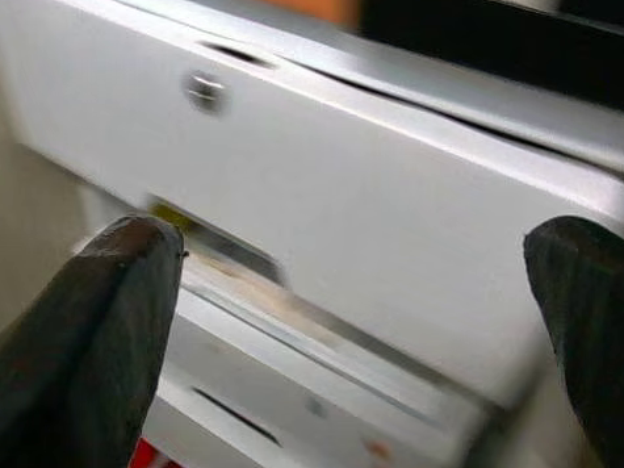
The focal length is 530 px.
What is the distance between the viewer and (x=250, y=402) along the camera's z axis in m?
0.53

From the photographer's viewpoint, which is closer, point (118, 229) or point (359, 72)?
point (118, 229)

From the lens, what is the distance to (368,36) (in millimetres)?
232

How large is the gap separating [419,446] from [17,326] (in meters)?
0.41

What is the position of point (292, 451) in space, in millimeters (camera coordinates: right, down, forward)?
(-20, 216, 540)

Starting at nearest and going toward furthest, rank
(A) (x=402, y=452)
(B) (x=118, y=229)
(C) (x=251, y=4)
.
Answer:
(B) (x=118, y=229) < (C) (x=251, y=4) < (A) (x=402, y=452)

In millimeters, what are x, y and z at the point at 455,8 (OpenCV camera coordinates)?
(56, -89, 203)

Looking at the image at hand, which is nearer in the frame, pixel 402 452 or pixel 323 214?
pixel 323 214

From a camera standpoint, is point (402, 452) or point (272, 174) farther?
point (402, 452)

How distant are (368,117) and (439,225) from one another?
0.201 feet

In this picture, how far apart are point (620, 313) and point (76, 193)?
0.50 metres

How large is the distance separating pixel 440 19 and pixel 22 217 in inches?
15.61

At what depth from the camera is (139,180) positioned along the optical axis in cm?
36.8

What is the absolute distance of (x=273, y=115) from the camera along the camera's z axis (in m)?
0.27

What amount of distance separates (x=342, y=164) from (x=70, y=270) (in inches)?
7.90

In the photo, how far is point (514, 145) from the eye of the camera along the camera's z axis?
22.5 cm

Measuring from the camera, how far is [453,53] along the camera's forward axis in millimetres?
216

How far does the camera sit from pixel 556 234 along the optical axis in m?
0.09

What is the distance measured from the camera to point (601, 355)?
77mm

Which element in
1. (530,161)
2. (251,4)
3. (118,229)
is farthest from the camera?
(251,4)

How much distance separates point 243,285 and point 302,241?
17.7 centimetres

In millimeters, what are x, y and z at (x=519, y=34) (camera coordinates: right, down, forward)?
(79, -76, 196)

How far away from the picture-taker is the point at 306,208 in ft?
0.96
